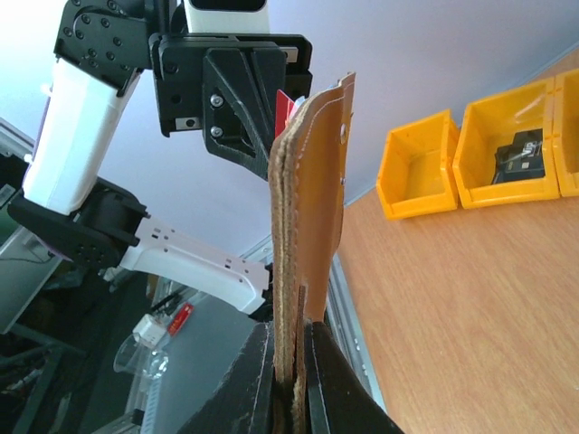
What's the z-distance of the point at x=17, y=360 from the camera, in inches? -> 120.5 inches
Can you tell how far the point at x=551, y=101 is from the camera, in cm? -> 47.1 centimeters
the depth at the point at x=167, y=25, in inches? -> 10.5 inches
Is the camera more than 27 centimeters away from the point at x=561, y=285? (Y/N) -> Y
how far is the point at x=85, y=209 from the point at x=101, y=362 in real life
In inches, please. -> 124.5 inches
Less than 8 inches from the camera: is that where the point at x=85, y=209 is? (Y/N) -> N
